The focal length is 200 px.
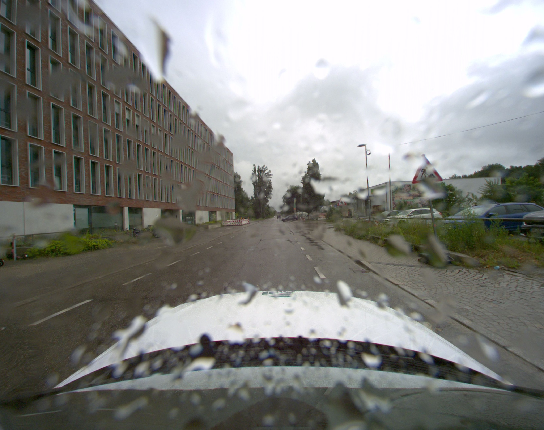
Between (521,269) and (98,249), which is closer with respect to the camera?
(521,269)

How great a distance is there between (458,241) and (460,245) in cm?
13

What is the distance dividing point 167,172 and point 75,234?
15349 millimetres

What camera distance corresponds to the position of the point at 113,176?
19.9 metres

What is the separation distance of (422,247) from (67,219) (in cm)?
2256

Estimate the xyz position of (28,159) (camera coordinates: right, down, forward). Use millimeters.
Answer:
(-16173, -3484, 13303)

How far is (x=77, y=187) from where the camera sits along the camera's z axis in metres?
16.8

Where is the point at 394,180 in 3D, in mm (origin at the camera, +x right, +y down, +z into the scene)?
(3391, -950, 5839)

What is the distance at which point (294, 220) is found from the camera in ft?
179

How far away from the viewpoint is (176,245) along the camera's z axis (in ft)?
46.0

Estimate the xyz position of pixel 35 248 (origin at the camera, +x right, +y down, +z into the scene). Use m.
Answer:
(-11.57, 1.67, 9.83)

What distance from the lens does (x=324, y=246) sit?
10.2m

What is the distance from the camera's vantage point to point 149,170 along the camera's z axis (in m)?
25.0

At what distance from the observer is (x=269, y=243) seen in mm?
12012

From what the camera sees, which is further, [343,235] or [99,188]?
[99,188]

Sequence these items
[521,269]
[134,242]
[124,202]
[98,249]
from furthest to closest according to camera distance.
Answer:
[124,202] → [134,242] → [98,249] → [521,269]

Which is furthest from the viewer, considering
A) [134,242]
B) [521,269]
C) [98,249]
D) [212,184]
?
[212,184]

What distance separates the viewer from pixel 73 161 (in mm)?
16098

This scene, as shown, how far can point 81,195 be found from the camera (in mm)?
16671

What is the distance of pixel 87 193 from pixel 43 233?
4369 mm

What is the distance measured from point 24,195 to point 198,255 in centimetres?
1335

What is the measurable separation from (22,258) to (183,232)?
532 inches

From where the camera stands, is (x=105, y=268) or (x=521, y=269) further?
(x=105, y=268)
